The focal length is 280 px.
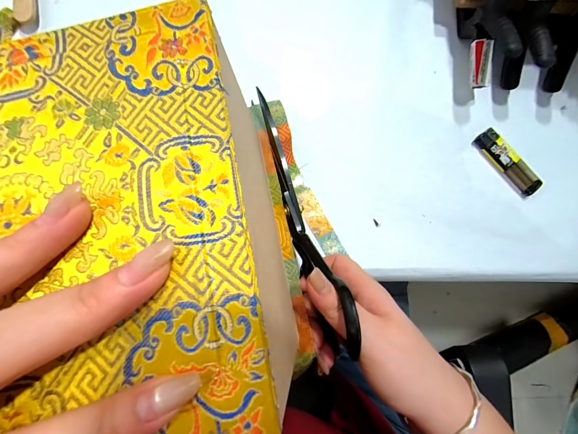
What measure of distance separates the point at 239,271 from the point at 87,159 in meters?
0.08

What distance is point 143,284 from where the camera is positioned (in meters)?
0.09

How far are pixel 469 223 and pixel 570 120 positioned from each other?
173mm

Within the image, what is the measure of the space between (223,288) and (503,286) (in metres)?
1.17

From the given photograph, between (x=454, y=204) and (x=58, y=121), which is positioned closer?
(x=58, y=121)

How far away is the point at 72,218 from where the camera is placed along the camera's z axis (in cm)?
10.0

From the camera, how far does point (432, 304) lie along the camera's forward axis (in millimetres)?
1009

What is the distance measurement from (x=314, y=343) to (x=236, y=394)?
14.1cm

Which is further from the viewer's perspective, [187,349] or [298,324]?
[298,324]

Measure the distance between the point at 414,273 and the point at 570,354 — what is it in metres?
1.18

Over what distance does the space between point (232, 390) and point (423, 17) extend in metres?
0.40

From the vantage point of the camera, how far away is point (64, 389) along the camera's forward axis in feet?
0.32

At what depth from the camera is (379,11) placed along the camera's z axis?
31.1 cm

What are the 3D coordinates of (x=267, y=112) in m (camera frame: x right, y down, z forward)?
(-0.020, -0.096, 0.258)

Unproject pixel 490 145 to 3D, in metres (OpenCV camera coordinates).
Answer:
(0.213, -0.075, 0.300)

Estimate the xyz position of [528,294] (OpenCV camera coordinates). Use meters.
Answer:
(0.830, 0.267, 0.982)

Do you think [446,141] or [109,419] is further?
[446,141]

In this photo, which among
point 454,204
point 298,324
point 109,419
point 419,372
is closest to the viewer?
point 109,419

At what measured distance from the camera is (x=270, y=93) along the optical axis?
299mm

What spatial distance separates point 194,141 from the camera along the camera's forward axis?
0.11m

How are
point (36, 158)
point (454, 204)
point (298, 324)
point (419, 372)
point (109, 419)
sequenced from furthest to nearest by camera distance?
point (454, 204), point (298, 324), point (419, 372), point (36, 158), point (109, 419)

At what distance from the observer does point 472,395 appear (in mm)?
197

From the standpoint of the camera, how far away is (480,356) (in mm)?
421
